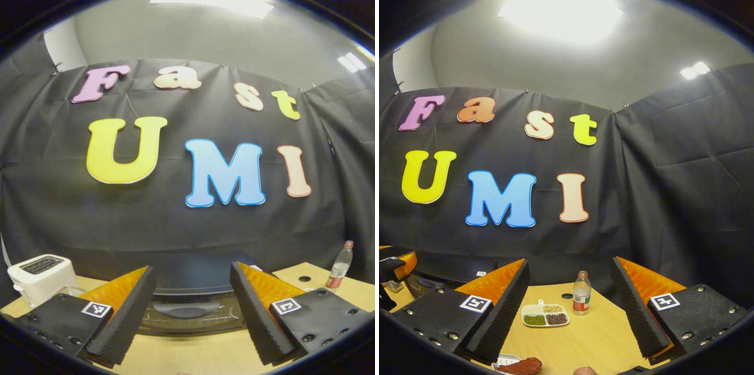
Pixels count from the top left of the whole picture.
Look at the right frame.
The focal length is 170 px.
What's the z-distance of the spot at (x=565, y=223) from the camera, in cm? Roughly 83.6 centimetres.
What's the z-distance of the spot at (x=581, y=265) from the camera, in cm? Roughly 80.5 centimetres.
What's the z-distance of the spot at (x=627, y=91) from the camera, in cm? Roughly 122.2 centimetres.
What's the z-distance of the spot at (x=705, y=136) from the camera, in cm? Roughly 63.7 centimetres.
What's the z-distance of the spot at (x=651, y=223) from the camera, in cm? Roughly 83.6 centimetres.
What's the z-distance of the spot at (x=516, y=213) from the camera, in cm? Roughly 77.0 centimetres.
